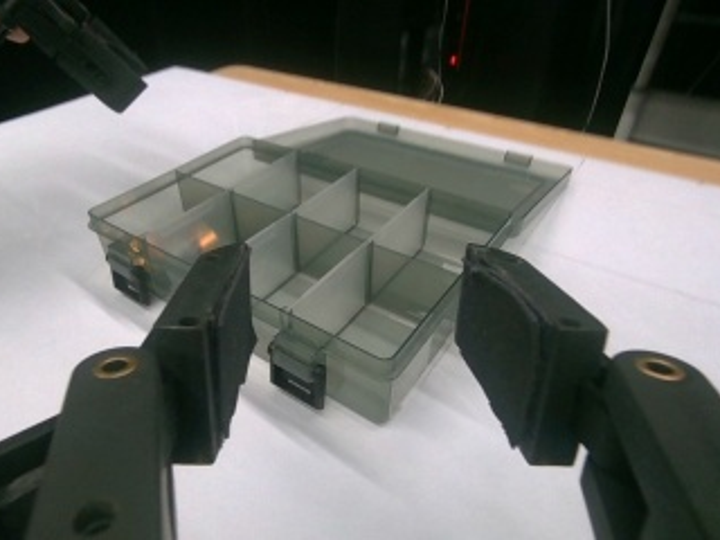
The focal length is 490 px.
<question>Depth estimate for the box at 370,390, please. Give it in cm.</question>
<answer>19.4 centimetres</answer>
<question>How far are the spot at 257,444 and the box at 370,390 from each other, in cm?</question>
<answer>5.1 centimetres</answer>
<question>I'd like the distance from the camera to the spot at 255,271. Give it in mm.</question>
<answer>250 millimetres</answer>
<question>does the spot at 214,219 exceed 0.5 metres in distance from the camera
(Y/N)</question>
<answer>N</answer>
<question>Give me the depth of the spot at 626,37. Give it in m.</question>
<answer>1.501 metres</answer>
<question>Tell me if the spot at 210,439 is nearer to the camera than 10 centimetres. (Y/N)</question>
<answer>Y</answer>
